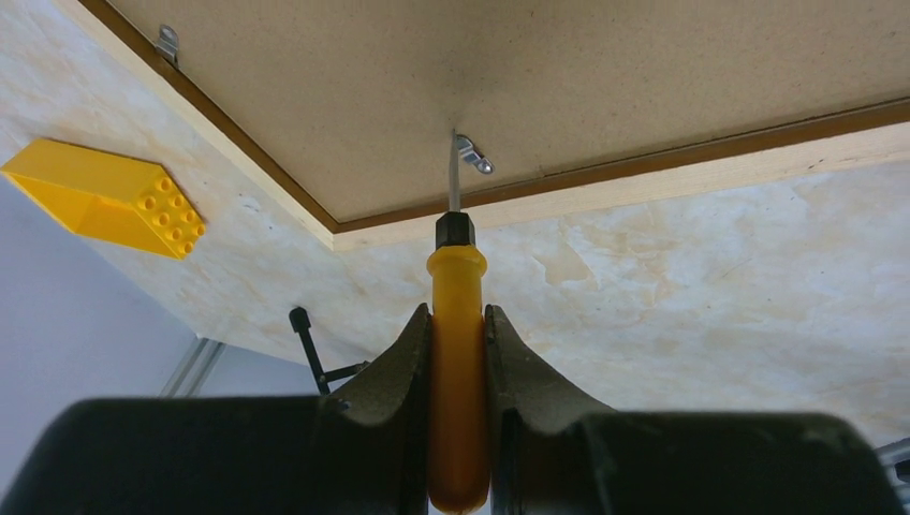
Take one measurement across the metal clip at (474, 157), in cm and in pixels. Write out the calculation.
Actual span: about 2.2 cm
Endpoints: (456, 138), (490, 174)
Span in pixels = sqrt((490 - 456)^2 + (174 - 138)^2) = 50 px
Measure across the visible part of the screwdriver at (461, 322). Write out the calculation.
Actual span: about 1.4 cm
Endpoints: (431, 322), (482, 322)
Span in pixels = 482 - 431 = 51 px
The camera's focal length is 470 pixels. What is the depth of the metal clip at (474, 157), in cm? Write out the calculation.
Depth = focal length * actual span / span in pixels = 470 * 2.2 / 50 = 20.7 cm
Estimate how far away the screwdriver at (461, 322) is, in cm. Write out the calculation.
Depth = focal length * actual span / span in pixels = 470 * 1.4 / 51 = 12.9 cm
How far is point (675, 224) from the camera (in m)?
0.209
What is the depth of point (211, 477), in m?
0.031
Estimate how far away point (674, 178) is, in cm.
16.3
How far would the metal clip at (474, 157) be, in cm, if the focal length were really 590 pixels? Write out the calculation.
Depth = focal length * actual span / span in pixels = 590 * 2.2 / 50 = 26.0 cm
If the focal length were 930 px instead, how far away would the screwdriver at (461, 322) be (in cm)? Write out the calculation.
Depth = focal length * actual span / span in pixels = 930 * 1.4 / 51 = 25.5 cm
